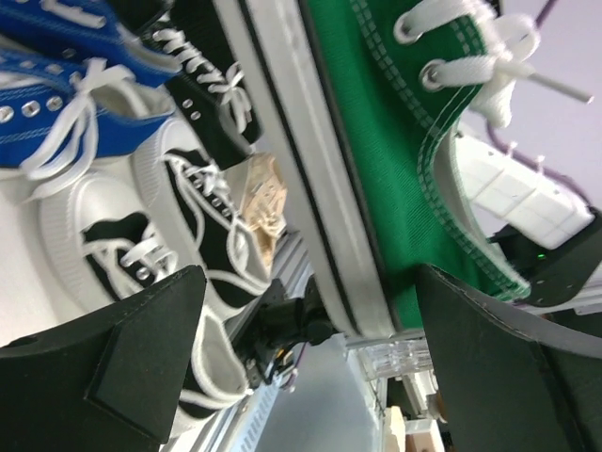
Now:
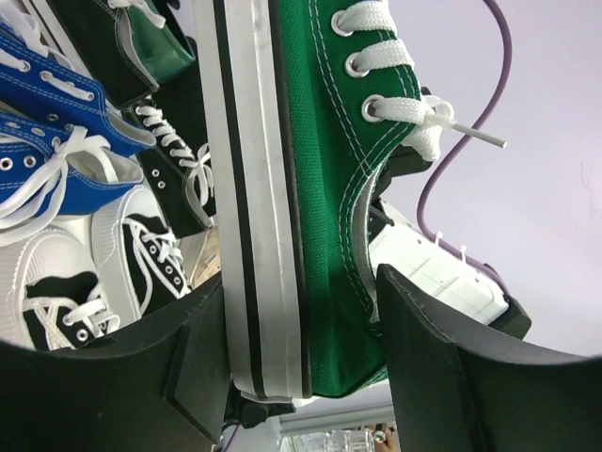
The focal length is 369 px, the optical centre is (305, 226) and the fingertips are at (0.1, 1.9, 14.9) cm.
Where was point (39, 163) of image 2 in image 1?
[64, 104]
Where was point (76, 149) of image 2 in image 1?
[98, 84]
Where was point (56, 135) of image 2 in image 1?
[75, 70]
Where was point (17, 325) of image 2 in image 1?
[82, 269]
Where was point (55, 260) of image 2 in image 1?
[104, 203]
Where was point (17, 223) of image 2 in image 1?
[59, 170]
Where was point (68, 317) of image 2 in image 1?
[125, 259]
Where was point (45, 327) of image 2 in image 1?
[105, 269]
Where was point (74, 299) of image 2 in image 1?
[131, 239]
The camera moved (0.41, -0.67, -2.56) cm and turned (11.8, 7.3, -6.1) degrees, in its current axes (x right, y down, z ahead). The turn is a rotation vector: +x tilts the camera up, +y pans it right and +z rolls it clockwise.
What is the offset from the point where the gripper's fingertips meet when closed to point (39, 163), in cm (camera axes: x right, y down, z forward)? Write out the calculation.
In image 1: (64, 104)
Lens distortion: small
Without the rotation = (64, 104) rotated by (-11.8, -7.3, 6.1) degrees = (18, 149)
Shift in x = 18 − 39 = -21 px
Pixels from centre = 18 − 305 = -287 px
Depth = (focal length × move right − pixels from centre × move ahead) ÷ shift = (369 × 0.41 − (-287) × (-2.56)) ÷ (-21) = (151.29 − 734.72) ÷ (-21) = -583.43 ÷ (-21) = 27.8 cm
Right of the camera ≈ -20.4 cm
Down from the camera ≈ -4.8 cm
From the fingertips = (right, down, depth) − fingertips = (-20.4, -4.8, 27.8) − (0.1, 1.9, 14.9) = (-20.5, -6.7, 12.9) cm
Between the fingers? no
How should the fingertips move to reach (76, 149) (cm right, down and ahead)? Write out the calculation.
In image 1: (98, 84)
Lens distortion: small
Without the rotation = (98, 84) rotated by (-11.8, -7.3, 6.1) degrees = (60, 135)
Shift in x = 60 − 76 = -16 px
Pixels from centre = 60 − 305 = -245 px
Depth = (focal length × move right − pixels from centre × move ahead) ÷ shift = (369 × 0.41 − (-245) × (-2.56)) ÷ (-16) = (151.29 − 627.2) ÷ (-16) = -475.91 ÷ (-16) = 29.7 cm
Right of the camera ≈ -18.7 cm
Down from the camera ≈ -6.3 cm
From the fingertips = (right, down, depth) − fingertips = (-18.7, -6.3, 29.7) − (0.1, 1.9, 14.9) = (-18.8, -8.2, 14.8) cm
Between the fingers? no
